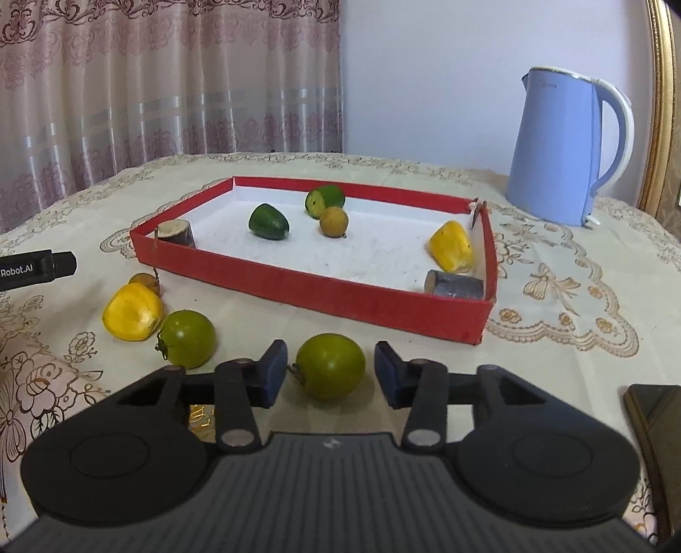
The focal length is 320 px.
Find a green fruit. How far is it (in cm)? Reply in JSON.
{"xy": [268, 223], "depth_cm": 29.6}
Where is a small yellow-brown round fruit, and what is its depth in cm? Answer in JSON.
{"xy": [334, 221], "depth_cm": 30.0}
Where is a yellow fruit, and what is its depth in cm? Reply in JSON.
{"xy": [450, 248], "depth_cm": 25.4}
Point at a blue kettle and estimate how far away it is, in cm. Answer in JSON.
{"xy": [554, 181], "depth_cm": 36.0}
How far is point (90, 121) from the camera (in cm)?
66.6
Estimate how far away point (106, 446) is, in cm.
4.4
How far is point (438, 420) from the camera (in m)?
0.062
